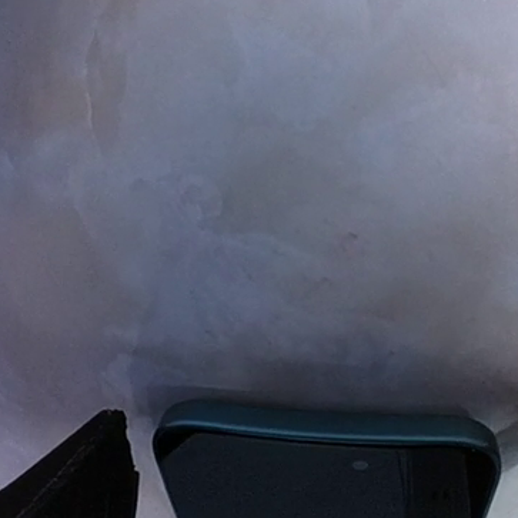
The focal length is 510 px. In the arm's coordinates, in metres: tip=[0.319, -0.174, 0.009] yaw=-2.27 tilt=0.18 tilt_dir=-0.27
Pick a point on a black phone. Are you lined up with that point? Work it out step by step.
Black phone: pixel (246, 468)
Going straight down, the gripper lands at: (341, 440)
Gap right in the image ≈ -0.019 m
Gap up in the image ≈ -0.003 m
Image right, in the arm's axes = (cos(yaw), sin(yaw)) = (cos(-2.27), sin(-2.27)) = (-0.644, -0.765)
Image up, in the arm's axes = (-sin(yaw), cos(yaw)) = (0.765, -0.644)
Move = gap right × image right + gap up × image up = -0.019 × (-0.644, -0.765) + (-0.003) × (0.765, -0.644) = (0.010, 0.016) m
Goal = tip + move = (0.319, -0.174) + (0.010, 0.016) = (0.329, -0.158) m
Distance to move = √(0.010² + 0.016²) = 0.019 m
Lined up (within 0.02 m)? 0.019 < 0.02, so yes
